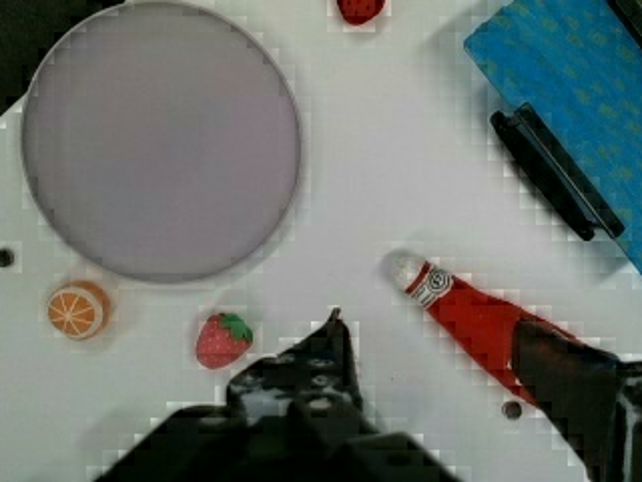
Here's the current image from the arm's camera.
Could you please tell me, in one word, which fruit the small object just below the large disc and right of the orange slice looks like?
Strawberry
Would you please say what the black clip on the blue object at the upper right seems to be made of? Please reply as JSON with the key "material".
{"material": "plastic"}
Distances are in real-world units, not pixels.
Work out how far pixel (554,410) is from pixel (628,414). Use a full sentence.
In the real scene, pixel (554,410) and pixel (628,414) are separated by 1.4 in, point to point.
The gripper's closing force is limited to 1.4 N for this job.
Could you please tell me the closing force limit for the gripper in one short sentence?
The closing force limit is 1.4 N.
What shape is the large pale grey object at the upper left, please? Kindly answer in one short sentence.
It is round.
